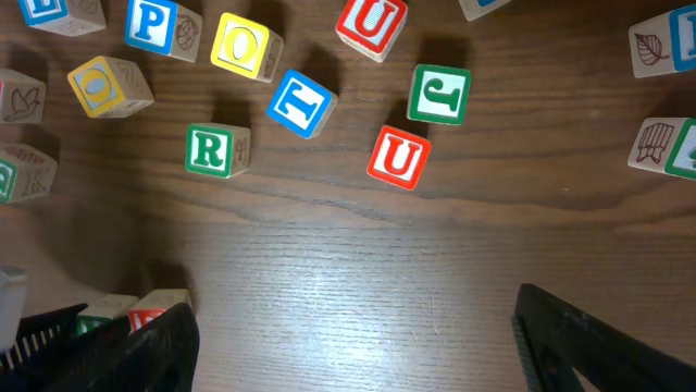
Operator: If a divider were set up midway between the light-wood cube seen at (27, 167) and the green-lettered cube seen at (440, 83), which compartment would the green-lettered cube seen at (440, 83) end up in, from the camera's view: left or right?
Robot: right
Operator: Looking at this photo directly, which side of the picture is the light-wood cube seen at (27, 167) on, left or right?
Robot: left
